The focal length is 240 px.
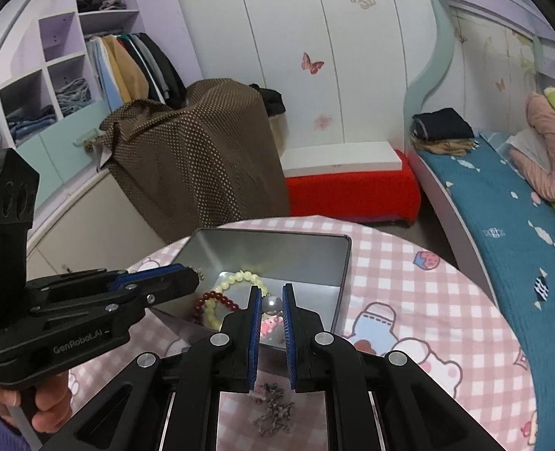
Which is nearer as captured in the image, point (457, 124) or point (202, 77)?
point (457, 124)

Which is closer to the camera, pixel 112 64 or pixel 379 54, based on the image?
pixel 112 64

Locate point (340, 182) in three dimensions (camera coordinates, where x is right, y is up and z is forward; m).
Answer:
(0.307, 0.211, 1.110)

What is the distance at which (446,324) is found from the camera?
154 mm

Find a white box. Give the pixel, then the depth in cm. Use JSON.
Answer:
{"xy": [344, 158], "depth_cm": 115.8}

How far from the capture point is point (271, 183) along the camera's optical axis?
1.03m

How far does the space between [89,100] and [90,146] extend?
0.29 metres

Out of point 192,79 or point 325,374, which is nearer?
point 325,374

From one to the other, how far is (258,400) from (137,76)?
1.27 meters

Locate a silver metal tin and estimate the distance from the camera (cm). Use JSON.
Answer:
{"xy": [304, 248], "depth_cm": 19.3}

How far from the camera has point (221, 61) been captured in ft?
3.67

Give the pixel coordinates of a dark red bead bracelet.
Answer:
[224,299]

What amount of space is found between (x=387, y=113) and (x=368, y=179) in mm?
485

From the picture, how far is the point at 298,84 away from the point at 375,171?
64.6cm

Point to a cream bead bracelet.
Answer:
(236,280)

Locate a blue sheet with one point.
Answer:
[503,232]

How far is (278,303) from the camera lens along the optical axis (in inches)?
5.04

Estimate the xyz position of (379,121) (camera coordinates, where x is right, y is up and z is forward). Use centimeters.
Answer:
(60.2, 61.6, 120.7)

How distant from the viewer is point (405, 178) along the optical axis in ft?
3.37

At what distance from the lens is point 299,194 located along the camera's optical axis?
46.95 inches

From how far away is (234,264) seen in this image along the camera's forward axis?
0.804ft

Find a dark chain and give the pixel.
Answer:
[274, 411]

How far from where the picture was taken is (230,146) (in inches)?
29.63
